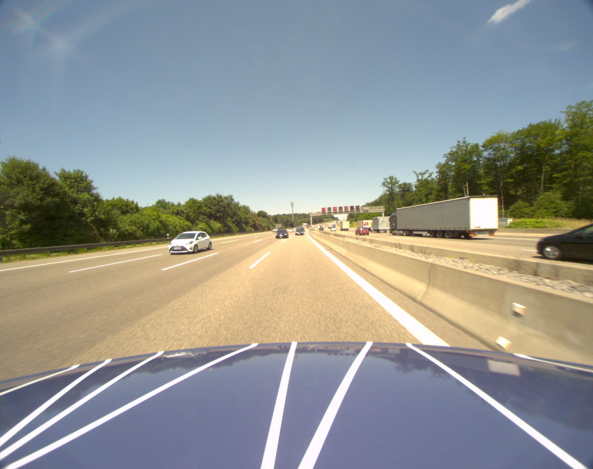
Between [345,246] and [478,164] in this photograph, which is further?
[478,164]

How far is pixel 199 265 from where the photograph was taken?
10.8 meters

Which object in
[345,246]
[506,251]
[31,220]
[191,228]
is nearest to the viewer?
[345,246]

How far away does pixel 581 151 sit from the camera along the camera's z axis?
4061cm

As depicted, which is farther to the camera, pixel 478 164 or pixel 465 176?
pixel 465 176

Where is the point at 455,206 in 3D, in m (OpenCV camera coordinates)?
(15.91, -2.76, 22.46)

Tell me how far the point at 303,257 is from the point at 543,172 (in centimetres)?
7739

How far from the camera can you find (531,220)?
93.9 ft

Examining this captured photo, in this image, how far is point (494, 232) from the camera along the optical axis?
1848 centimetres

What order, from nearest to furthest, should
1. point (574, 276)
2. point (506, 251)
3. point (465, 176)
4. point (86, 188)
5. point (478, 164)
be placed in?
point (574, 276)
point (506, 251)
point (86, 188)
point (478, 164)
point (465, 176)

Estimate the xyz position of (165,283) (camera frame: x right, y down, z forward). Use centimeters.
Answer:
(-424, 158, 718)

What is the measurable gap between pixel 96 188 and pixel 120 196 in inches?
236

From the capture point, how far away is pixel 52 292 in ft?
20.8

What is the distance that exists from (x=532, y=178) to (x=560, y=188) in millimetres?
25367

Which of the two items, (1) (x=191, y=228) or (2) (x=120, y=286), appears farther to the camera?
(1) (x=191, y=228)

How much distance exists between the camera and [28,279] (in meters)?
8.26

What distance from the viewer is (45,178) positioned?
1989 centimetres

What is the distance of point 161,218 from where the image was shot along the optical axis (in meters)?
36.7

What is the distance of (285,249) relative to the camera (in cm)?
1715

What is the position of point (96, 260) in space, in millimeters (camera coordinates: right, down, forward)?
(-12345, 1574, 13601)

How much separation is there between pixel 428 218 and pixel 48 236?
39838mm

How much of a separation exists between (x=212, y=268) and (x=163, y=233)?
32.4 meters

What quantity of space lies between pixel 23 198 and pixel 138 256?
42.4 ft
